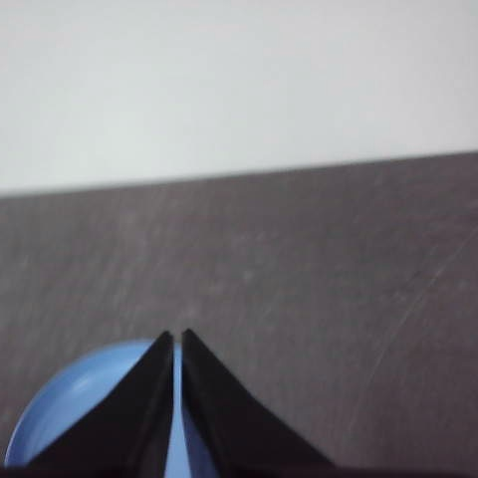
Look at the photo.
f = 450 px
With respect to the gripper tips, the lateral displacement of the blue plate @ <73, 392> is 0.100 m left.
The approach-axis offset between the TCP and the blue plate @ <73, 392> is 0.250 m.
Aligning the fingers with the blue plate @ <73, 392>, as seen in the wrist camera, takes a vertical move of 0.228 m down.
